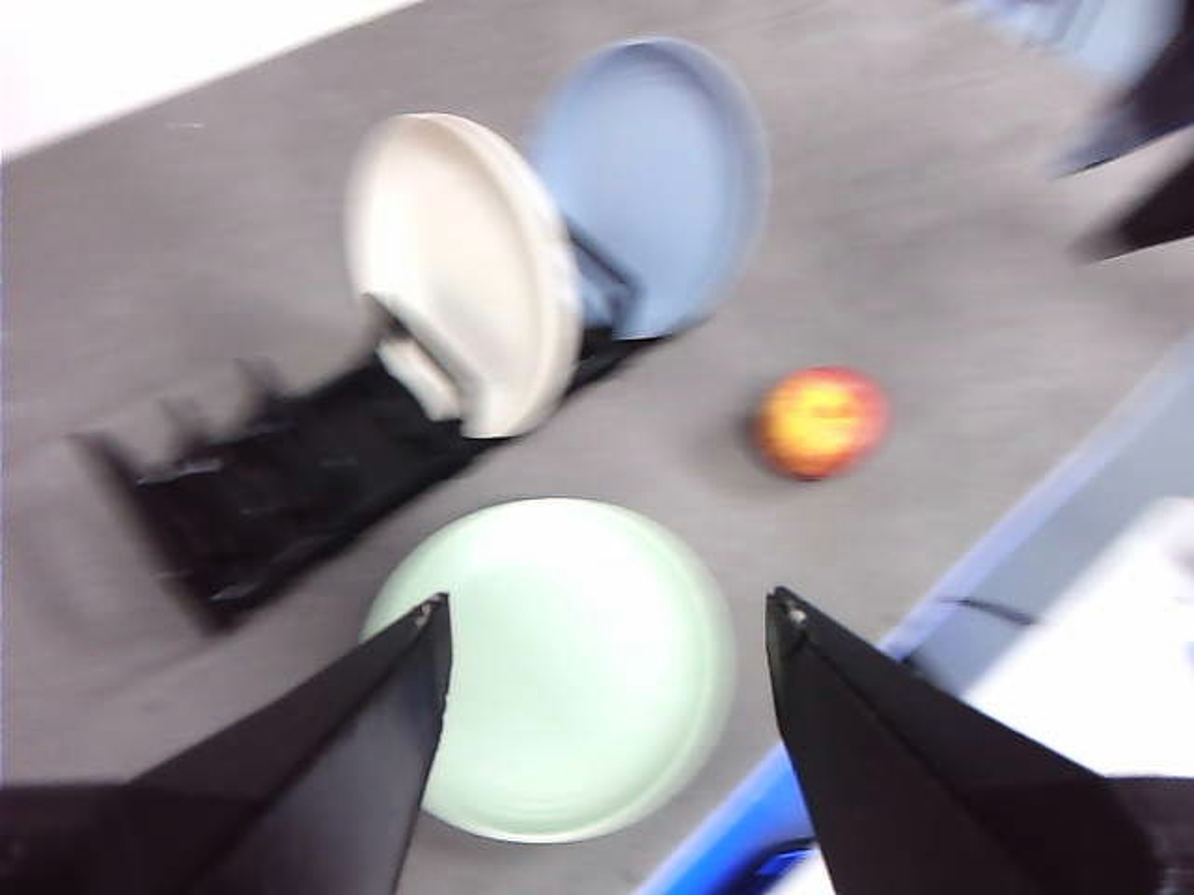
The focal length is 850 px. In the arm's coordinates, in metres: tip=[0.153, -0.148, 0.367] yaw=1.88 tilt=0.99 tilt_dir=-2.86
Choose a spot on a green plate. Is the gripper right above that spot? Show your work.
Green plate: at (590, 685)
Where the gripper would land: below the picture
Offset right in the picture ≈ -0.001 m
Offset up in the picture ≈ 0.123 m
Picture right, in the arm's axes = (cos(yaw), sin(yaw)) = (cos(1.88), sin(1.88)) = (-0.304, 0.953)
Picture up, in the arm's axes = (-sin(yaw), cos(yaw)) = (-0.953, -0.304)
Move = offset right * picture right + offset up * picture up = -0.001 * (-0.304, 0.953) + 0.123 * (-0.953, -0.304) = (-0.117, -0.038) m
New position = tip + move = (0.153, -0.148) + (-0.117, -0.038) = (0.036, -0.186) m
Length of the move = sqrt((-0.117)^2 + (-0.038)^2) = 0.123 m
Lined up (within 0.02 m)? 0.123 >= 0.02, so no
